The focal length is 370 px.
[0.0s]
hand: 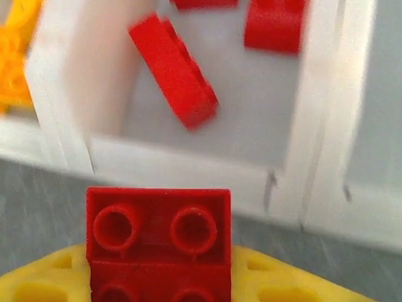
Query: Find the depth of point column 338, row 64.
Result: 13.4 centimeters
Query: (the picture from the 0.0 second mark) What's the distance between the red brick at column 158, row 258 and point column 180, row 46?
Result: 14.9 centimeters
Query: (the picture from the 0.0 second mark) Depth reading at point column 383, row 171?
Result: 19.9 centimeters
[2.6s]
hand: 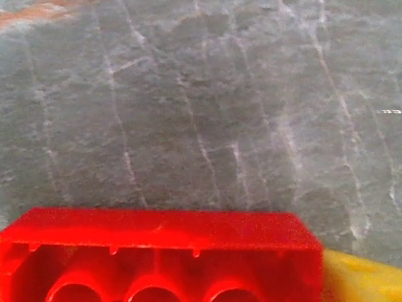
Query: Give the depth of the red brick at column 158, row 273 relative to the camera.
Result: 7.9 centimeters
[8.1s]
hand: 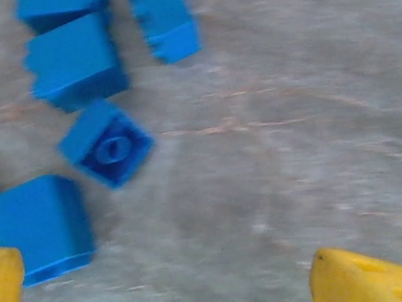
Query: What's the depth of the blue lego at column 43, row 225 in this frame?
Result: 15.8 centimeters
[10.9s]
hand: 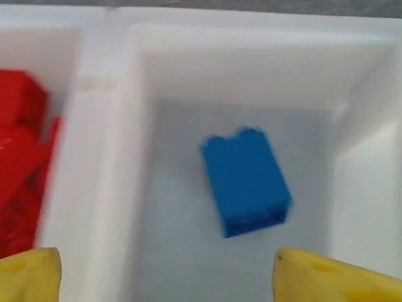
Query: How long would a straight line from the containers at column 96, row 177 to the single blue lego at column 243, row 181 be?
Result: 7.2 centimeters
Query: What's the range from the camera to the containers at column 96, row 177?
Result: 13.1 centimeters
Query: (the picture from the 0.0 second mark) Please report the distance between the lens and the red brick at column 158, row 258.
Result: 7.8 centimeters
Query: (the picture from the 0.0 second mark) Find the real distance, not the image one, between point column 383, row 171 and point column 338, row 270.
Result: 5.4 centimeters
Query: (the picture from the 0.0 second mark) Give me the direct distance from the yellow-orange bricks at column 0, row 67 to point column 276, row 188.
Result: 20.4 centimeters
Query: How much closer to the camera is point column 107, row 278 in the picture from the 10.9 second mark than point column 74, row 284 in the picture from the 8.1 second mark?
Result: 4.4 centimeters
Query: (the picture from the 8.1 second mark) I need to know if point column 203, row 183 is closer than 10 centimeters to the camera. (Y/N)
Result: N
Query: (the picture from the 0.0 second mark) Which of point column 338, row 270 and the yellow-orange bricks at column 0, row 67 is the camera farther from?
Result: the yellow-orange bricks at column 0, row 67
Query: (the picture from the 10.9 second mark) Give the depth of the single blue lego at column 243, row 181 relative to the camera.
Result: 17.6 centimeters
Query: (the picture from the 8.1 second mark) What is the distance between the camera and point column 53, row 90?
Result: 17.0 centimeters
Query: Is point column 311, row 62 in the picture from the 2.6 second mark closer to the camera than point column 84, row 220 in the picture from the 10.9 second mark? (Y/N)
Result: Y
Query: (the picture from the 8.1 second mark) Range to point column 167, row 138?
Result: 19.4 centimeters
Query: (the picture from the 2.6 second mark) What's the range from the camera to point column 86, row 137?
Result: 9.1 centimeters
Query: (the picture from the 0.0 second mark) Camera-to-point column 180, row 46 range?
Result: 20.4 centimeters
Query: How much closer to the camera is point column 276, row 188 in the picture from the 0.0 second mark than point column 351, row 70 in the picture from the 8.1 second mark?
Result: 2.9 centimeters
